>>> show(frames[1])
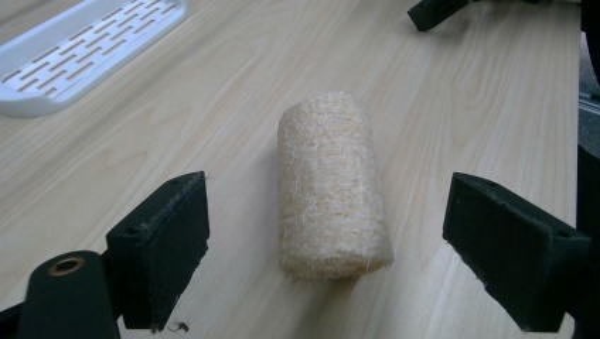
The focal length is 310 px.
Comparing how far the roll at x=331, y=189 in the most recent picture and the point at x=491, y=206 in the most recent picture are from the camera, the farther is the roll at x=331, y=189 in the most recent picture.
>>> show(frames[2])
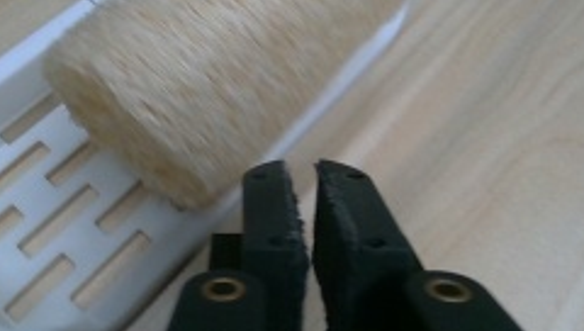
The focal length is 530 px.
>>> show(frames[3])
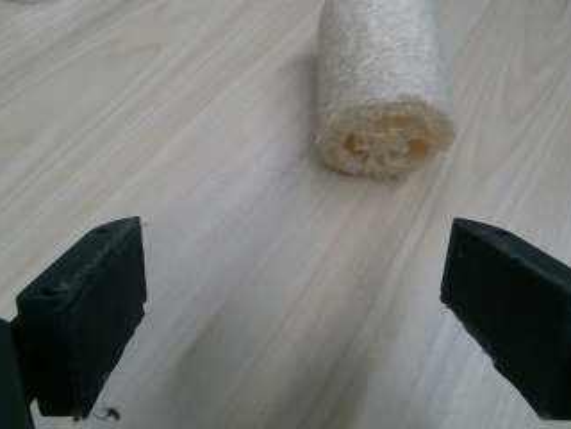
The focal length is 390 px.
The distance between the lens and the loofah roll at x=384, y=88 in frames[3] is 4.9 inches.
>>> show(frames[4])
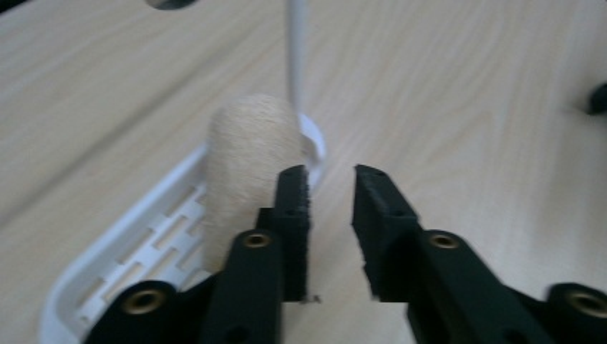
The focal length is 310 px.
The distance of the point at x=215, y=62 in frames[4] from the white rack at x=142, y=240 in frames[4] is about 5.6 inches.
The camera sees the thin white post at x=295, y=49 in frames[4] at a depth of 5.8 inches.
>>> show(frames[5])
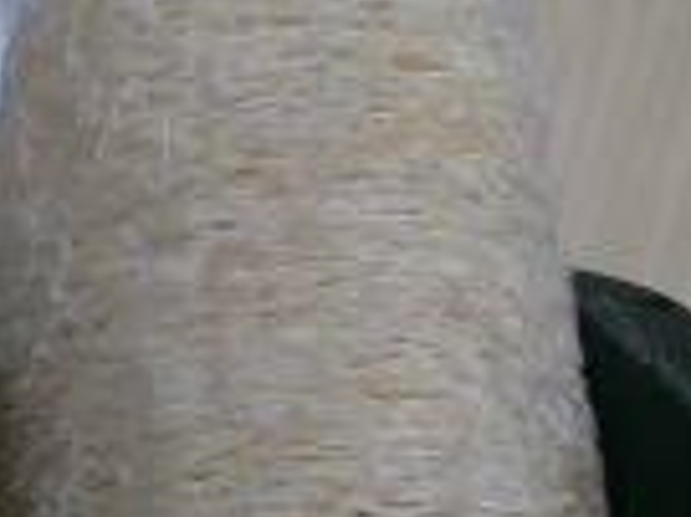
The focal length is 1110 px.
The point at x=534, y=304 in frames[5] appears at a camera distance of 2.7 inches.
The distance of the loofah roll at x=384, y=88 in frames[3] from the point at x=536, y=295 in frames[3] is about 3.0 inches.
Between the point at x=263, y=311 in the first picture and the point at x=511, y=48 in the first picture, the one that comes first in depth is the point at x=263, y=311 in the first picture.
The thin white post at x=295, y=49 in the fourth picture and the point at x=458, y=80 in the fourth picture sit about 6.1 inches from each other.
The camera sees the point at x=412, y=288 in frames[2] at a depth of 2.8 inches.
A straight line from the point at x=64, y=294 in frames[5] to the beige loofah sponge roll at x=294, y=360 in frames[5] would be 0.6 inches long.
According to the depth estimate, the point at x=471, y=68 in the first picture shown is 9.2 inches from the camera.
